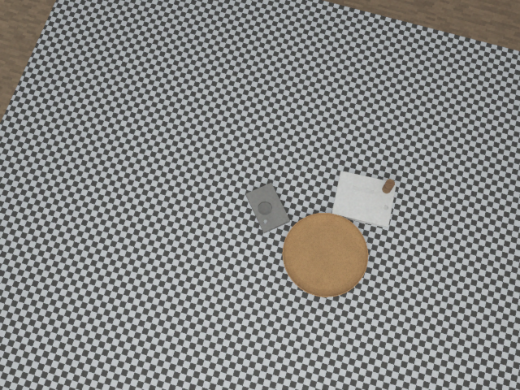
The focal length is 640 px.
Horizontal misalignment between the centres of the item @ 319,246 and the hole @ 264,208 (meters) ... 0.135
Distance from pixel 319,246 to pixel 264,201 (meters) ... 0.128
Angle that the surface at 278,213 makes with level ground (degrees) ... 0
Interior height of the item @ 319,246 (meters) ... 0.011
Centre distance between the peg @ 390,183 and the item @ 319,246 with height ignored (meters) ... 0.166
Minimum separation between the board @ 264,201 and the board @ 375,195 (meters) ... 0.076
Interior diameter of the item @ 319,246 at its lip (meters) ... 0.147
